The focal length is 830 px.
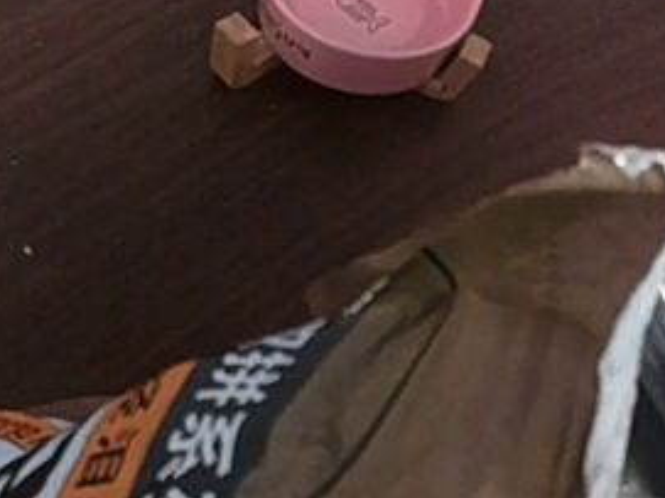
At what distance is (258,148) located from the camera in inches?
18.22

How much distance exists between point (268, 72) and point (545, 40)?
0.20 metres

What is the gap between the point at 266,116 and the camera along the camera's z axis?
1.553 ft

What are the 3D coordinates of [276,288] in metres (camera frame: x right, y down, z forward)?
(-0.029, 0.020, 0.426)

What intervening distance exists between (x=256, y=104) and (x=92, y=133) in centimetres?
9.5

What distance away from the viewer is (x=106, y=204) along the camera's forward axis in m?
0.43

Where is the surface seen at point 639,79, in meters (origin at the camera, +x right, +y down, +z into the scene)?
(0.212, -0.125, 0.551)

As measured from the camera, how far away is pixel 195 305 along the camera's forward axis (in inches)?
16.34

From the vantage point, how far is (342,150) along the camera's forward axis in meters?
0.47

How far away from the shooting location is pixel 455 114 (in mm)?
500

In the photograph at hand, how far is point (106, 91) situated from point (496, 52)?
24.8 cm

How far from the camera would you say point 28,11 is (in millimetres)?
478

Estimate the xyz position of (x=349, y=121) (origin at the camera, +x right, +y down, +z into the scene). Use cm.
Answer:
(0.9, -7.5, 48.2)

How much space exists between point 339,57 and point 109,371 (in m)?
0.20

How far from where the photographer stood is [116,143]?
44.8cm

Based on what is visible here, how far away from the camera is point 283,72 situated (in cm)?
49.0
